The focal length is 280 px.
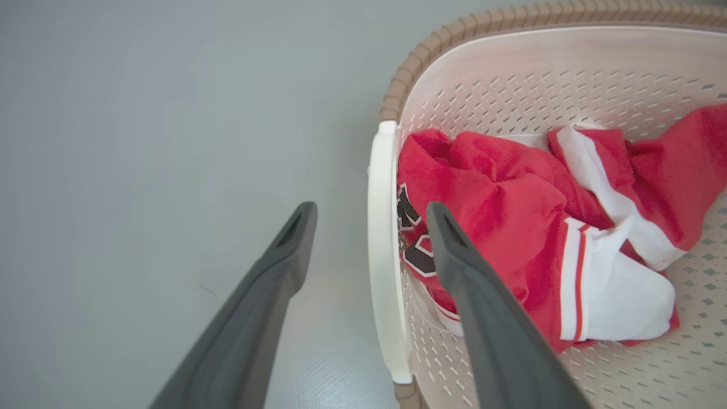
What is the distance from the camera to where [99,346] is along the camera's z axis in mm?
219

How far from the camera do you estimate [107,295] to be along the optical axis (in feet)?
0.706

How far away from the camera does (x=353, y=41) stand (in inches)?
9.68

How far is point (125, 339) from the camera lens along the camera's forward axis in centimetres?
22.0

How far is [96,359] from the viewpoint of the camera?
219 millimetres

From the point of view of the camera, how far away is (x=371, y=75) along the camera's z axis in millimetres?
248

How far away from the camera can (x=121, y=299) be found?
8.55 inches

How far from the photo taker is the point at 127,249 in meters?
0.207

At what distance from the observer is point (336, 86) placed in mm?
242
